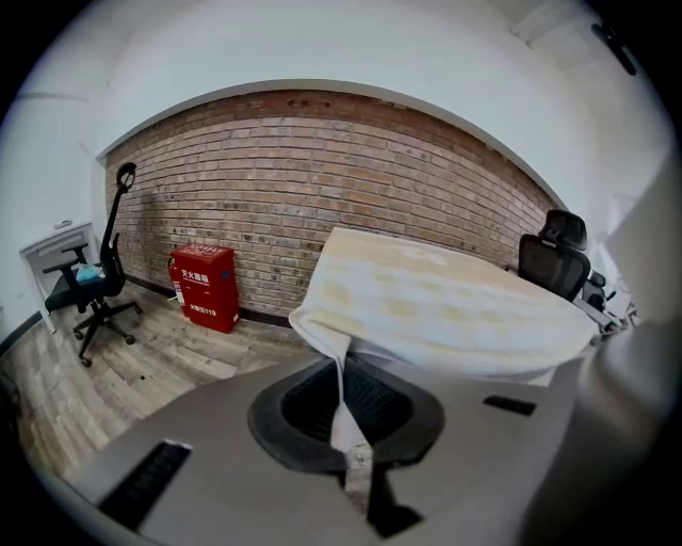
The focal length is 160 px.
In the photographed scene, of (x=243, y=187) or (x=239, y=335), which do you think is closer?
(x=243, y=187)

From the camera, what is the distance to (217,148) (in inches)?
26.29

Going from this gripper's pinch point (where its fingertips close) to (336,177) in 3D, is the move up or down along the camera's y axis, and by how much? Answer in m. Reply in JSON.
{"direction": "up", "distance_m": 0.547}

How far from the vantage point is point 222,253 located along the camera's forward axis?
32.04 inches

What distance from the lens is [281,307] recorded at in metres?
1.06

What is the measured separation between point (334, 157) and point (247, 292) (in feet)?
3.26

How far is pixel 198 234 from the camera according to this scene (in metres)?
0.86

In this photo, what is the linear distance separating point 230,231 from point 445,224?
1297 mm

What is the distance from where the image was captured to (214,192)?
2.515ft

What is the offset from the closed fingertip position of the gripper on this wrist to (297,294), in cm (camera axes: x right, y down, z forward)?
(-28.4, 8.7, 91.0)

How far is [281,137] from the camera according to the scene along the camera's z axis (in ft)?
2.20

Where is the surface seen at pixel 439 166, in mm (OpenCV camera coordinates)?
(549, -591, 716)

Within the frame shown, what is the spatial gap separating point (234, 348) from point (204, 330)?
1.005 ft

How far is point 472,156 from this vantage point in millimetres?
671

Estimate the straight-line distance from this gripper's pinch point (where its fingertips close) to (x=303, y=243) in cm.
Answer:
84.2

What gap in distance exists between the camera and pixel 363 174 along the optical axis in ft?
2.46

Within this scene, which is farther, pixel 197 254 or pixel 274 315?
pixel 274 315

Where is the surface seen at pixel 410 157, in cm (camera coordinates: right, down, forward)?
(37.2, -61.5, 70.7)

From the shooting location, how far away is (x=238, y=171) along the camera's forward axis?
2.394 feet

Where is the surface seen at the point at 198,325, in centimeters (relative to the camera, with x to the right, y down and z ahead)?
(-102.2, 38.0, 91.3)

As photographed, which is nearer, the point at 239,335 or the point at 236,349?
the point at 236,349

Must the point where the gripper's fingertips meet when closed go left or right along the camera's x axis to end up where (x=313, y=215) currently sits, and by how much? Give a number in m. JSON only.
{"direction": "left", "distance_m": 0.151}

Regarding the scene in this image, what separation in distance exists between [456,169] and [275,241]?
1.14m

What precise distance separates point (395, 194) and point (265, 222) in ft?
2.40

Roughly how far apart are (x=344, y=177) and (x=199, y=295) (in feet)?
3.60
